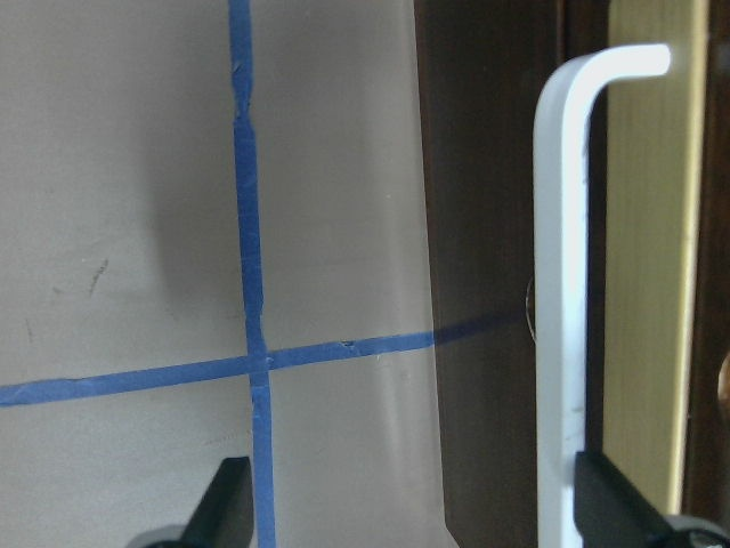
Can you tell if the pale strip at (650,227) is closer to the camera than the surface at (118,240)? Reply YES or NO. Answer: YES
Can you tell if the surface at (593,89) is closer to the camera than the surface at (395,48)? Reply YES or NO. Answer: YES
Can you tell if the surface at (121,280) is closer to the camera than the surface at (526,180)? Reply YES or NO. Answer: NO
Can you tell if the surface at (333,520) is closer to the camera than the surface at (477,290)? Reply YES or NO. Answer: NO
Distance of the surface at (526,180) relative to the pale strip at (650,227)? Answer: 63 millimeters
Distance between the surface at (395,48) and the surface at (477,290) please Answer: 138 millimeters
